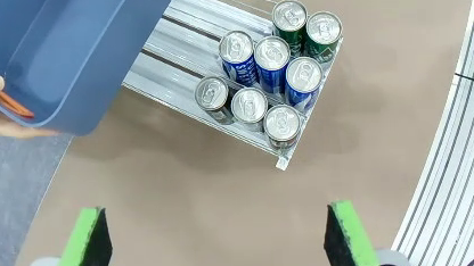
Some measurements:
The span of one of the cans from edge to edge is 4.1 centimeters.
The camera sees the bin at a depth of 58.3 centimeters.
